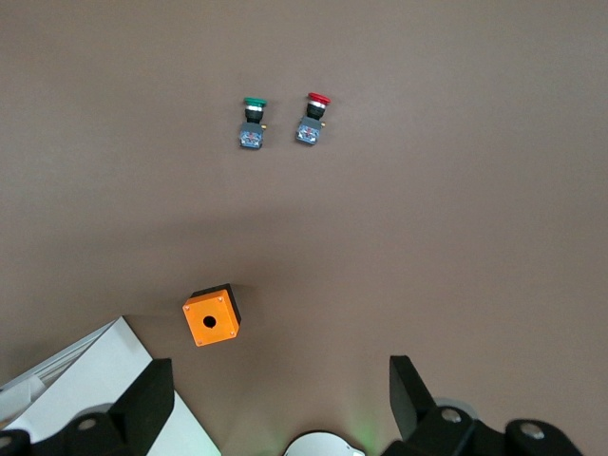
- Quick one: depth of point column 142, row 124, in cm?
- About 61.4 cm from the camera.
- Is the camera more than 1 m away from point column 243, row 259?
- No
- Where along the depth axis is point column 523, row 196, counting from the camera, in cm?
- 64.6 cm or so.
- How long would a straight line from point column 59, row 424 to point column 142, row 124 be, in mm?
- Estimated: 451 mm.
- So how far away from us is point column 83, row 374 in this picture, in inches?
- About 21.0 in.
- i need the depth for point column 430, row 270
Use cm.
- Depth: 67.2 cm.
